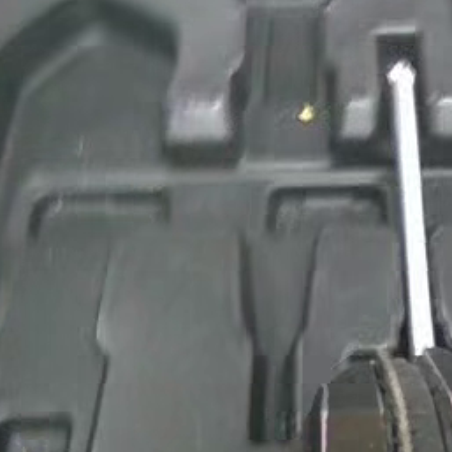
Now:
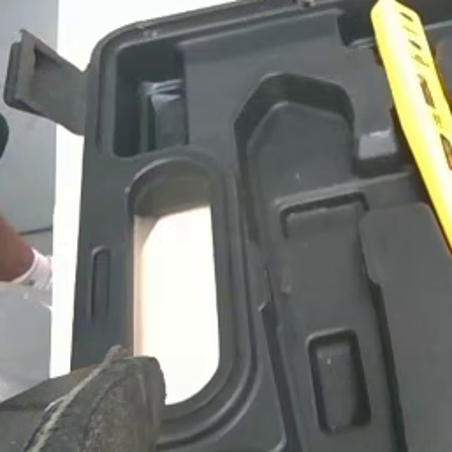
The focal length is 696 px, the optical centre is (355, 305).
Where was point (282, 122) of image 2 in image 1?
[89, 63]
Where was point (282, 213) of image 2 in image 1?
[41, 201]
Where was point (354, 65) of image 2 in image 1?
out of view
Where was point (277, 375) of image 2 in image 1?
out of view
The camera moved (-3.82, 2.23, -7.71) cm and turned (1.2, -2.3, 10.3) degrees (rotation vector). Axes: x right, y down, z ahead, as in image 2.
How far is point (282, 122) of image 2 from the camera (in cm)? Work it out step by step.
Match in image 1: (89, 63)
Lens distortion: small
Without the rotation = (89, 63) rotated by (-1.2, 2.3, -10.3) degrees = (85, 130)
Parallax in x = 85 - 282 = -197 px
Pixels from centre = 85 - 355 = -270 px
Depth = (focal length · move right - pixels from centre · move ahead) / parallax = (696 · (-3.82) - (-270) · (-7.71)) / (-197) = (-2658.72 - 2081.7) / (-197) = -4740.42 / (-197) = 24.1 cm
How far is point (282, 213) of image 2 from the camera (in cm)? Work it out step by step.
Match in image 1: (41, 201)
Lens distortion: small
Without the rotation = (41, 201) rotated by (-1.2, 2.3, -10.3) degrees = (63, 272)
Parallax in x = 63 - 282 = -219 px
Pixels from centre = 63 - 355 = -292 px
Depth = (focal length · move right - pixels from centre · move ahead) / parallax = (696 · (-3.82) - (-292) · (-7.71)) / (-219) = (-2658.72 - 2251.32) / (-219) = -4910.04 / (-219) = 22.4 cm
